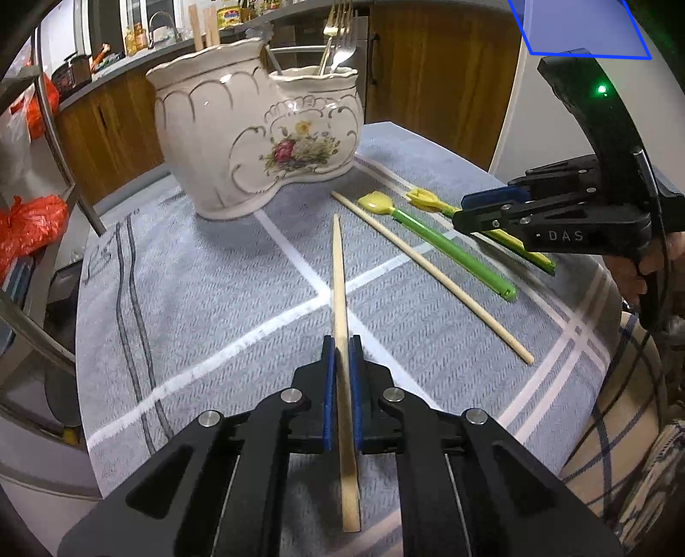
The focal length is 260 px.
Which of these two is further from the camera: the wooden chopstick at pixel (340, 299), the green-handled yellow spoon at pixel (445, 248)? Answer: The green-handled yellow spoon
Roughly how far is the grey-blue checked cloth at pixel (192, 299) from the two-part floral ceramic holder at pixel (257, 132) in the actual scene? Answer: Approximately 11.6 centimetres
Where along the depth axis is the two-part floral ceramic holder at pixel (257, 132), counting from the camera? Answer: Approximately 14.9 centimetres
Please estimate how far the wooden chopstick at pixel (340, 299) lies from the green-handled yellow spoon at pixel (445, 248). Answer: Approximately 8.4 centimetres
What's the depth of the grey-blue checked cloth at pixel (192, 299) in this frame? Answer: Approximately 14.8 centimetres
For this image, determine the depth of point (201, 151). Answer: Approximately 13.7 centimetres
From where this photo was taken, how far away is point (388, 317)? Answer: Approximately 14.3 centimetres
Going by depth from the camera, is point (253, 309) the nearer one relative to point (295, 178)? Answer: Yep
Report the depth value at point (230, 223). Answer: Approximately 19.3 centimetres
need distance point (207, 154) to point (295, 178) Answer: Approximately 9.1 centimetres
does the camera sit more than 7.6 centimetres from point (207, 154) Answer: Yep
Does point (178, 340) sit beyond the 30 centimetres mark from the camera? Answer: Nope
